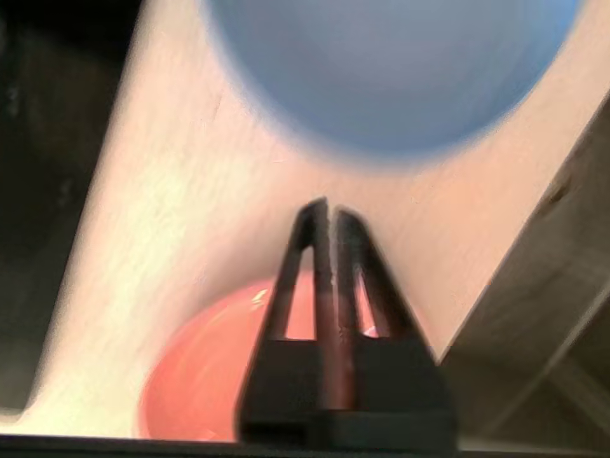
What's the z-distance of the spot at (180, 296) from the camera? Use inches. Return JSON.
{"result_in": 10.1}
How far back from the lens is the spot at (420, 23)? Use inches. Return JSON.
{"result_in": 9.3}
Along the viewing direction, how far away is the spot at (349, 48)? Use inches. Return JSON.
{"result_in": 9.0}
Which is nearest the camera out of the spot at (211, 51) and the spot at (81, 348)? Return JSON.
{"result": "spot at (211, 51)"}
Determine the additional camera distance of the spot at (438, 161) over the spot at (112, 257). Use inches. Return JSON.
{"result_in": 1.5}
